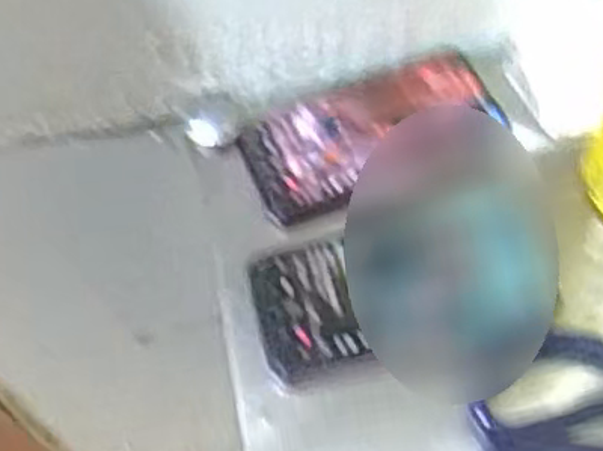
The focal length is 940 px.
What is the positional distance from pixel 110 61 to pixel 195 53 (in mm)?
55

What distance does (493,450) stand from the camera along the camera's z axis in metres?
0.48

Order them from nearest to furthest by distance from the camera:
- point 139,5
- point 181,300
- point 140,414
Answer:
point 139,5
point 181,300
point 140,414

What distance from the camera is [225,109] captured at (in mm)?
608

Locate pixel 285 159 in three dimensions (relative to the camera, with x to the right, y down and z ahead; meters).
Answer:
(-0.010, -0.041, 0.583)

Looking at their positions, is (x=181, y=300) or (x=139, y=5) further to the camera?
(x=181, y=300)

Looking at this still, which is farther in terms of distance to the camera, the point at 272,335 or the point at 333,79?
the point at 333,79

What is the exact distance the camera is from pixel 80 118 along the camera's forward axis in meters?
0.62

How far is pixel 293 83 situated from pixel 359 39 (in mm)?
54

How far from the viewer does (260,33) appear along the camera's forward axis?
0.59 m

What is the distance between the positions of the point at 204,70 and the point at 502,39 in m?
0.19

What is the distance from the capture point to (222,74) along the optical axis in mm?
605

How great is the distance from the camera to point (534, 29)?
1.926ft

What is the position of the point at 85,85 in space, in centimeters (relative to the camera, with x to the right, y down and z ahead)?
(-14.1, -9.2, 60.9)

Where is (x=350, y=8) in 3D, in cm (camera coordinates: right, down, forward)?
(3.0, -13.4, 57.5)

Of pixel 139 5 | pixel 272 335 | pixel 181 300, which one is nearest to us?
pixel 272 335

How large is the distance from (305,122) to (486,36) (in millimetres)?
129

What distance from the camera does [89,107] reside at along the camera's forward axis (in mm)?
617

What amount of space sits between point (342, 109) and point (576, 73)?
157 millimetres

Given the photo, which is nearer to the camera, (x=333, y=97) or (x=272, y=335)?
(x=272, y=335)

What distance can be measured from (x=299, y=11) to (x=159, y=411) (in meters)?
0.68

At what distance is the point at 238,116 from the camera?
0.61 meters

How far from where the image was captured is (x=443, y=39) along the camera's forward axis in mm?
600
